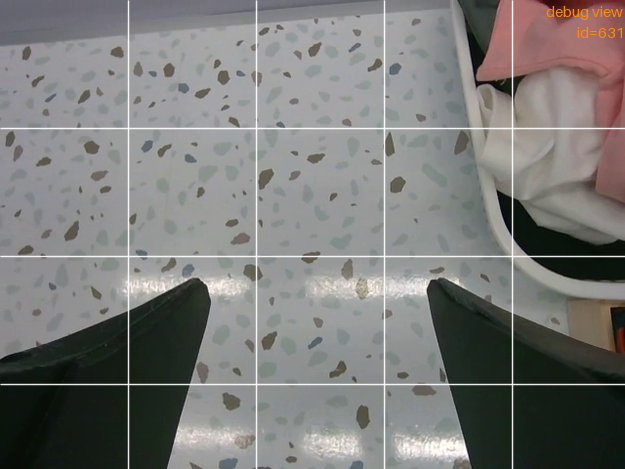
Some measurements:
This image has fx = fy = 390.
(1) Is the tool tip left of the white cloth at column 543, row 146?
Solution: Yes
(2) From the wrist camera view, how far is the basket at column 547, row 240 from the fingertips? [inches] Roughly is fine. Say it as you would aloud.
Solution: Ten inches
